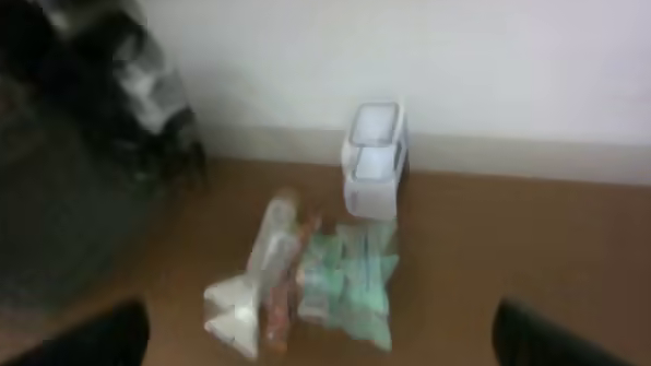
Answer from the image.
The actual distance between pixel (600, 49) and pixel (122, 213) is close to 30.9 in.
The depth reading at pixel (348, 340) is 16.7 in.
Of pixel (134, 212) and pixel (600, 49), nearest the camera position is pixel (600, 49).
